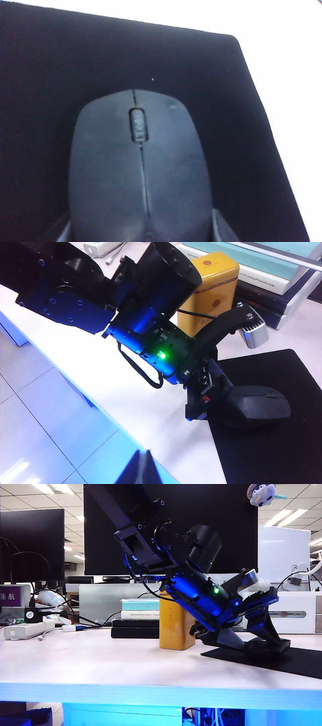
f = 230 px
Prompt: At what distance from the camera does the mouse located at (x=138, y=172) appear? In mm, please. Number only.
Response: 91

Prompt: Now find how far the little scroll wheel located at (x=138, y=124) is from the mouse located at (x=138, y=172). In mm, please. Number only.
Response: 22

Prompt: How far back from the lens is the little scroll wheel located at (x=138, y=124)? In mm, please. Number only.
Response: 103

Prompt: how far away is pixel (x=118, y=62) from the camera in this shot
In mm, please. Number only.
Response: 148

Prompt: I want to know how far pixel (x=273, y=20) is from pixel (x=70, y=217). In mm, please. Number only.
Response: 260

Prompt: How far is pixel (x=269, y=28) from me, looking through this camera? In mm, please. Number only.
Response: 235

